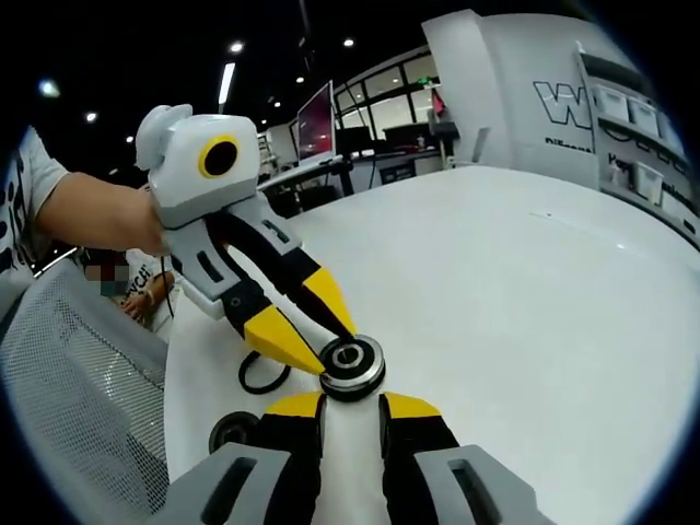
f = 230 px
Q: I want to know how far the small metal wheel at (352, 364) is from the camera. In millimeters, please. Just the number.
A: 127
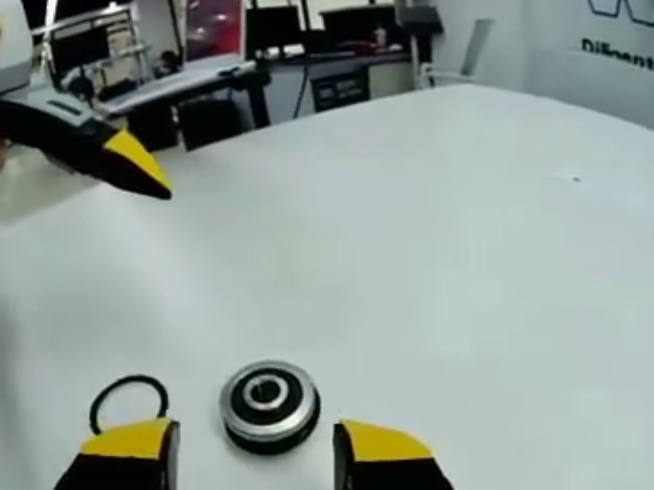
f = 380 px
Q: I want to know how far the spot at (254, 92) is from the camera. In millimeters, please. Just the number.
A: 708
